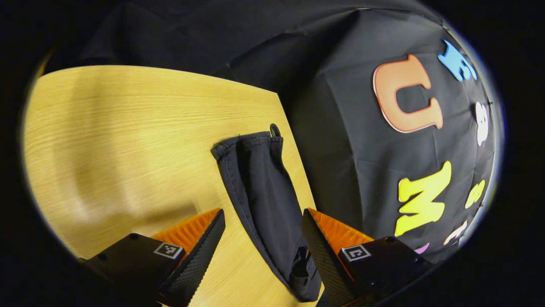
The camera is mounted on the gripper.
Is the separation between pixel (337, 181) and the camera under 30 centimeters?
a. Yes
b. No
b
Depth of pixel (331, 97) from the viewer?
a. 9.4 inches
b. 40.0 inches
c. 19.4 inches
c
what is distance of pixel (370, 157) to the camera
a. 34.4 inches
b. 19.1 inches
b
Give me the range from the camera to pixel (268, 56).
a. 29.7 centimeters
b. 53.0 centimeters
b
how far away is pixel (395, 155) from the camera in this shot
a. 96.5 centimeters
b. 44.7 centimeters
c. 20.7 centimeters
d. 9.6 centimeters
b
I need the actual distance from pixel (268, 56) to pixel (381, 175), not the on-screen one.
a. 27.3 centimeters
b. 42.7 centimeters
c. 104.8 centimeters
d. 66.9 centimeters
d
